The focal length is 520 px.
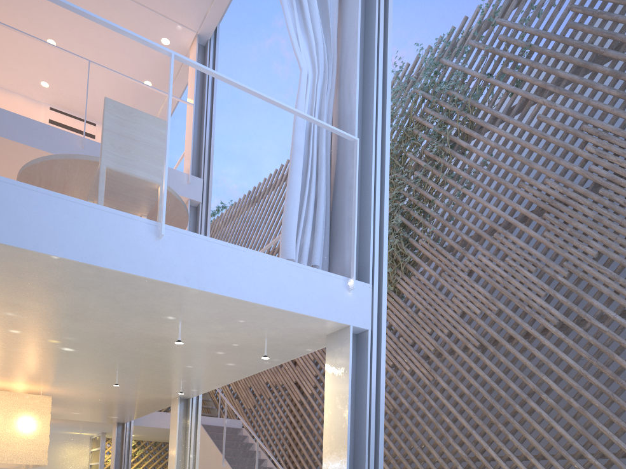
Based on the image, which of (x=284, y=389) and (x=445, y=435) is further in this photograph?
(x=284, y=389)

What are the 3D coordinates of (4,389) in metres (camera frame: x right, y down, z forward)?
(-1.97, 0.92, 3.21)

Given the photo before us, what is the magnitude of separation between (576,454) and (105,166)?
2712 mm

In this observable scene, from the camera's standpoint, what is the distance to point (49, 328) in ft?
6.42

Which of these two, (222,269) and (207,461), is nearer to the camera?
(222,269)

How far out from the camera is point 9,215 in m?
1.38

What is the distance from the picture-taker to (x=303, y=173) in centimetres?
213

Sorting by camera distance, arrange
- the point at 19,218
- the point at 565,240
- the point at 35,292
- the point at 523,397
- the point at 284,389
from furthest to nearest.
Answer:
1. the point at 284,389
2. the point at 565,240
3. the point at 523,397
4. the point at 35,292
5. the point at 19,218

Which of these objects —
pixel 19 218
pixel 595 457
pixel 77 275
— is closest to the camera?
pixel 19 218

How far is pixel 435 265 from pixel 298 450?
205 cm

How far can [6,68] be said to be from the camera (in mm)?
4691

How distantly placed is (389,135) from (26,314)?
4.75ft

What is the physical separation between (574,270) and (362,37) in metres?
1.76

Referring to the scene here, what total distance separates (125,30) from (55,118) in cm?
366

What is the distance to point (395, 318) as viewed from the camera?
4.17 meters

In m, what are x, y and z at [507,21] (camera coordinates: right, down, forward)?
(1.29, -1.30, 4.31)

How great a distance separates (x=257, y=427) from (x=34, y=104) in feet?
11.0

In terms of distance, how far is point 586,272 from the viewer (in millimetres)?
3188

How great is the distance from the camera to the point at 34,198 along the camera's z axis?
1426 mm

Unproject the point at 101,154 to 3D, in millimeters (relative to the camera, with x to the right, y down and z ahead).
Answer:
(-619, -216, 1734)

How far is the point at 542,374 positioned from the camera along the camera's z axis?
120 inches

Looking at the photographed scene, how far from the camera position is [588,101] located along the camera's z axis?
3555 millimetres

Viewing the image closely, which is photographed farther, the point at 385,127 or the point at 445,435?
the point at 445,435
